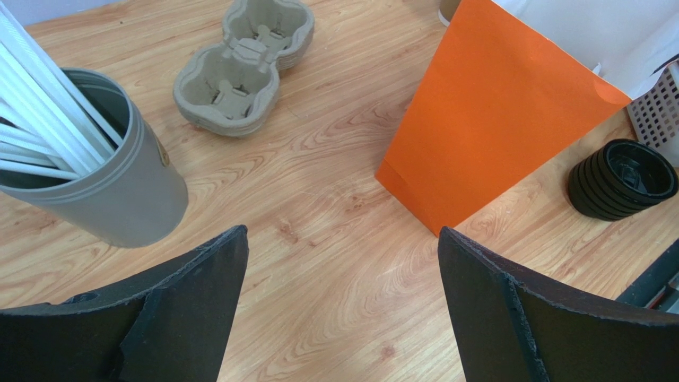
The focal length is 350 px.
Tell me which of the grey pulp cup carrier near [243, 68] and point [646, 215] is more distant from the lens. Tell me briefly. It would be point [646, 215].
how much farther is point [599, 140] compared to the orange paper bag near [494, 120]
No need to be exact. Tell me briefly. The gap is 28 centimetres.
